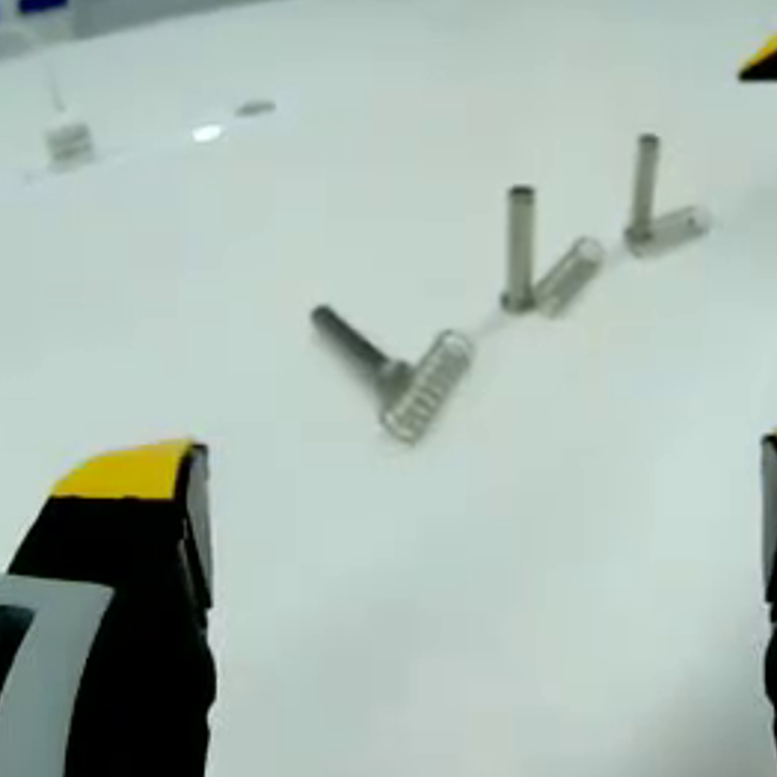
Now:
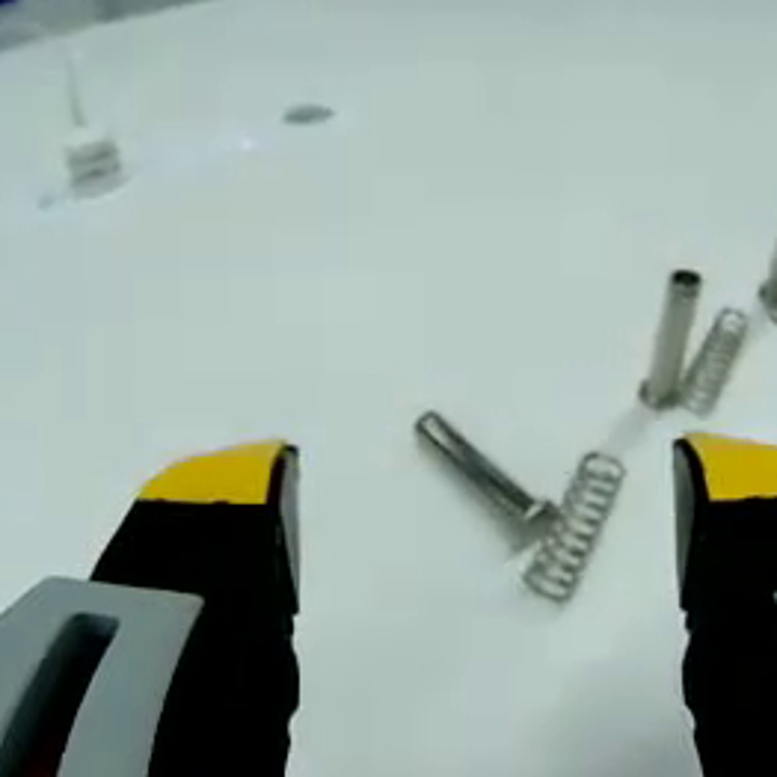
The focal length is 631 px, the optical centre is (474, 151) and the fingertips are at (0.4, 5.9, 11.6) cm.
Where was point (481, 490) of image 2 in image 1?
[358, 361]
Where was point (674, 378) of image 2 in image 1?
[527, 286]
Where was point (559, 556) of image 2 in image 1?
[414, 410]
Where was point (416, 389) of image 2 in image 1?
[316, 297]
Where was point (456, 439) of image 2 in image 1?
[339, 321]
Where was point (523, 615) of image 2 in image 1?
[382, 452]
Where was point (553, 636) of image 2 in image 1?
[406, 469]
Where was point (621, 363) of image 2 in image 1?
[489, 279]
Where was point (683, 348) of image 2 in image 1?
[531, 258]
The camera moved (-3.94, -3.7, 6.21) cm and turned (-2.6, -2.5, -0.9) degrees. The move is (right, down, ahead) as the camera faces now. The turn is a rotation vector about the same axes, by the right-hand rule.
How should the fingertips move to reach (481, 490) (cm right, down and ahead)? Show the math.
In image 1: (358, 361)
Lens distortion: too large to triangulate
Depth by eye ≈ 17.7 cm
Right of the camera ≈ 0.2 cm
Down from the camera ≈ 10.6 cm
From the fingertips = (right, down, depth) - fingertips = (0.2, 10.6, 17.7) - (0.4, 5.9, 11.6) = (-0.2, 4.7, 6.1) cm
Would the fingertips close on that exact spot? no
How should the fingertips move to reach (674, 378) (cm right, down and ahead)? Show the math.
In image 1: (527, 286)
Lens distortion: too large to triangulate
Depth by eye ≈ 21.2 cm
Right of the camera ≈ 7.3 cm
Down from the camera ≈ 8.3 cm
From the fingertips = (right, down, depth) - fingertips = (7.3, 8.3, 21.2) - (0.4, 5.9, 11.6) = (6.9, 2.4, 9.6) cm
Would the fingertips close on that exact spot? no
